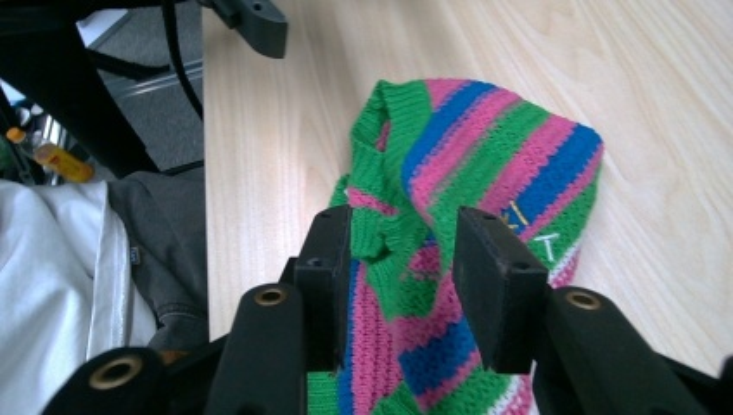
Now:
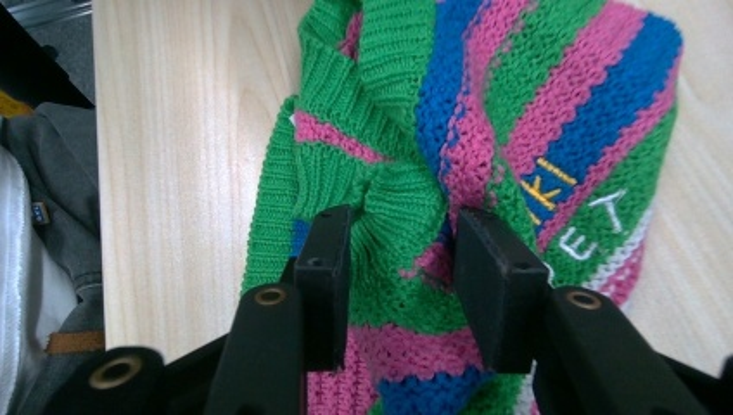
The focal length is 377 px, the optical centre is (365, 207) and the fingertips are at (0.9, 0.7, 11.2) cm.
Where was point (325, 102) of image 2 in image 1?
[367, 181]
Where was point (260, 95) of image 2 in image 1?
[320, 172]
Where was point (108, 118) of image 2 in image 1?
[213, 185]
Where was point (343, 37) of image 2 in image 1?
[379, 135]
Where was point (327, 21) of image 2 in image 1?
[369, 125]
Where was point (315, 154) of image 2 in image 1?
[361, 215]
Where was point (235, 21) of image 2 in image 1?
[304, 121]
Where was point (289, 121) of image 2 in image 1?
[343, 193]
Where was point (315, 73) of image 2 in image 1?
[360, 162]
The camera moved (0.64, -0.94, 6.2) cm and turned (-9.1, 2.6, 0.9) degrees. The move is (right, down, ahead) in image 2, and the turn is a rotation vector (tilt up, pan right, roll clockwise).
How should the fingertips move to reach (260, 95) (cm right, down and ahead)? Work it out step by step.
Same point in image 1: (320, 172)
Lens distortion: small
With the camera's turn undone = (320, 172) rotated by (9.1, -2.6, -0.9) degrees = (300, 111)
Disparity in x = 300 - 260 = 40 px
Pixels from centre = 300 - 365 = -65 px
Depth = (focal length · move right - pixels from centre · move ahead) / disparity = (377 · 0.64 - (-65) · 6.2) / 40 = (241.28 - (-403)) / 40 = 644.28 / 40 = 16.1 cm
Right of the camera = (x - centre x) · depth / focal length = (260 - 365) · 16.1 / 377 = -4.5 cm
Down from the camera = (y - centre y) · depth / focal length = (95 - 207) · 16.1 / 377 = -4.8 cm
Offset = (right, down, depth) - fingertips = (-4.5, -4.8, 16.1) - (0.9, 0.7, 11.2) = (-5.4, -5.5, 4.9) cm
Is that point where the fingertips would close? no
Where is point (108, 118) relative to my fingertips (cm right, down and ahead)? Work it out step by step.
Same point in image 1: (213, 185)
Lens distortion: small
With the camera's turn undone = (213, 185) rotated by (9.1, -2.6, -0.9) degrees = (188, 125)
Disparity in x = 188 - 108 = 80 px
Pixels from centre = 188 - 365 = -177 px
Depth = (focal length · move right - pixels from centre · move ahead) / disparity = (377 · 0.64 - (-177) · 6.2) / 80 = (241.28 - (-1097.4)) / 80 = 1338.68 / 80 = 16.7 cm
Right of the camera ≈ -11.5 cm
Down from the camera ≈ -4.0 cm
Offset = (right, down, depth) - fingertips = (-11.5, -4.0, 16.7) - (0.9, 0.7, 11.2) = (-12.4, -4.7, 5.5) cm
Is that point where the fingertips would close? no
